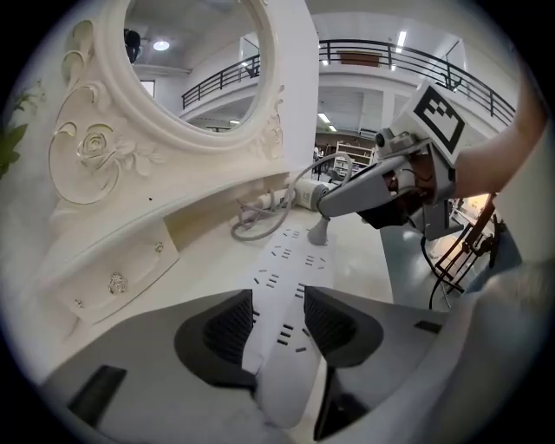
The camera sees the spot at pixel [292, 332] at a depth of 9.6 centimeters.
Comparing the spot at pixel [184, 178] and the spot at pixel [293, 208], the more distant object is the spot at pixel [293, 208].
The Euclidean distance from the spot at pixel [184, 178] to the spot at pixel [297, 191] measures 26.4 centimeters.
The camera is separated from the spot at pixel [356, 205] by 12.1 centimeters.
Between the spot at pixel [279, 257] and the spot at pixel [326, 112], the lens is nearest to the spot at pixel [279, 257].
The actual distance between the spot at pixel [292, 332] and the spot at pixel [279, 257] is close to 10.0 centimeters.
